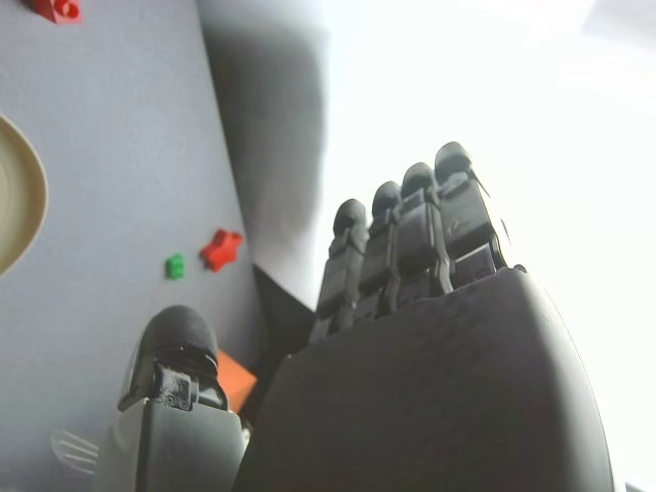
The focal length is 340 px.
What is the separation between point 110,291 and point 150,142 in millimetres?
155

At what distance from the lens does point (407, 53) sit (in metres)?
0.242

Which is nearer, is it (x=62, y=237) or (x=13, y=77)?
(x=13, y=77)

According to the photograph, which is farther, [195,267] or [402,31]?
[195,267]

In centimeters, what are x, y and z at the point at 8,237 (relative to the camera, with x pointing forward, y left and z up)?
(22.3, 23.3, 1.7)

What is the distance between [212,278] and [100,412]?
210 mm

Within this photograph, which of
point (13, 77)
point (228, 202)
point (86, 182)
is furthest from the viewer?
point (228, 202)

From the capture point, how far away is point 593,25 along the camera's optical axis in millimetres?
165

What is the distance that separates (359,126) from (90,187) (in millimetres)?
229

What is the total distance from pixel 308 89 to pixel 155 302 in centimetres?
29.9

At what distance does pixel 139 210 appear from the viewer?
31.7 centimetres

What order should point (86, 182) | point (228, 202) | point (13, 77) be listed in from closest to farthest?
1. point (13, 77)
2. point (86, 182)
3. point (228, 202)

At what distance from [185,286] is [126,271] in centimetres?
10.2

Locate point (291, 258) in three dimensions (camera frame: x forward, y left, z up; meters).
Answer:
(0.534, 0.094, 0.005)

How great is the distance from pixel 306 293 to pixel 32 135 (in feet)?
1.354

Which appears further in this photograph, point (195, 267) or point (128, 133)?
point (195, 267)

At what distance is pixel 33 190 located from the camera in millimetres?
220

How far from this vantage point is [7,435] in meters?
0.299

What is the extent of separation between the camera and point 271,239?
0.528 meters

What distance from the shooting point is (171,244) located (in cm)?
37.7

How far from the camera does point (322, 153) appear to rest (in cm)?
36.4

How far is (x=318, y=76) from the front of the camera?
0.298 meters

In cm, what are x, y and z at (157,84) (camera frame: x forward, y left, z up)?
(26.7, 15.4, 14.1)
